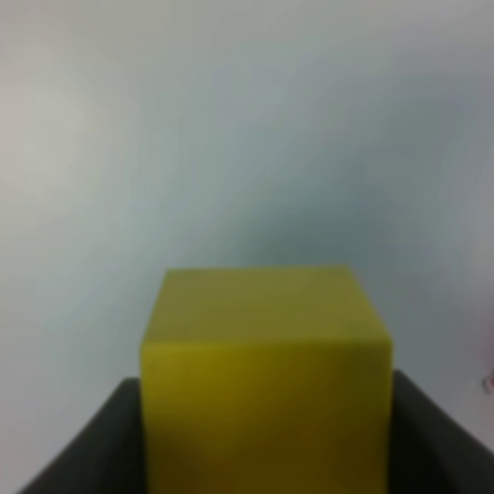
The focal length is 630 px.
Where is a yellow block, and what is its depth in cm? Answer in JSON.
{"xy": [268, 362], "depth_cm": 10.5}
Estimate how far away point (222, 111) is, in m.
0.222
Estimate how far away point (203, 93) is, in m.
0.220
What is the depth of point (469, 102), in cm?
22.9
